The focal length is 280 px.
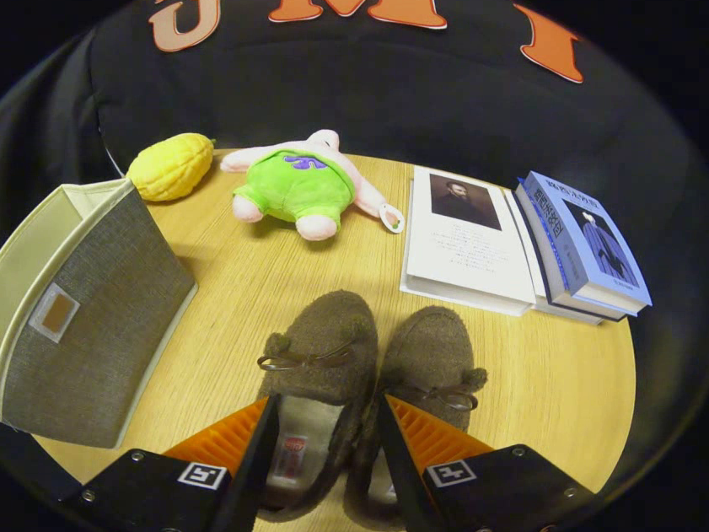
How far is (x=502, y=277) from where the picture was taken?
0.296m

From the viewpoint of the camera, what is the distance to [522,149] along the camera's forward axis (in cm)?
47.0

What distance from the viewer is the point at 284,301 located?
0.964ft

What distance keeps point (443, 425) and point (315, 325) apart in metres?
0.124

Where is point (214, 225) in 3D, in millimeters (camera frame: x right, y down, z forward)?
(-206, -73, 371)

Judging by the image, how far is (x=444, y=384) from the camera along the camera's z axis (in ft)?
0.566

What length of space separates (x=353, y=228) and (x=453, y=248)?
0.138 metres

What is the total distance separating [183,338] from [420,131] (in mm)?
594

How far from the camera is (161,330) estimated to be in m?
0.237

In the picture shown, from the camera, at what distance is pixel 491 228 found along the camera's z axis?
1.167 feet

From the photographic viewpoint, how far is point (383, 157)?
0.584 meters

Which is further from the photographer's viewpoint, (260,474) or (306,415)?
(306,415)

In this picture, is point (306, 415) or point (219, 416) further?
point (219, 416)

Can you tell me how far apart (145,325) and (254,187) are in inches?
8.30

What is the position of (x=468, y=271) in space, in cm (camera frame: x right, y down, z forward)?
(13.1, 0.5, 30.0)

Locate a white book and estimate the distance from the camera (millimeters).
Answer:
(469,242), 331 millimeters

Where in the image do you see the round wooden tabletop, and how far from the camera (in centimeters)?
(540, 378), 24.3 centimeters

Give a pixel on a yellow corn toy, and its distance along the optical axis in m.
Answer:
[171,166], 0.348 m

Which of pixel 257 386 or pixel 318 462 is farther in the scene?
pixel 257 386

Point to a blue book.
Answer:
(582,244)

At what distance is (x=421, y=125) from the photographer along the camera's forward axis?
0.501 m
